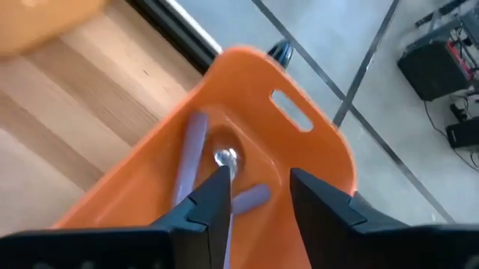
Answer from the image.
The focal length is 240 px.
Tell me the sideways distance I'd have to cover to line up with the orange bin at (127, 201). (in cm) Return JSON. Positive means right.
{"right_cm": -9.8}
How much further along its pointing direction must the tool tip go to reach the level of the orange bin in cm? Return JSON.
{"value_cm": 5.5}
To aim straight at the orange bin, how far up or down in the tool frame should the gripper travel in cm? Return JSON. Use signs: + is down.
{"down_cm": 5.5}
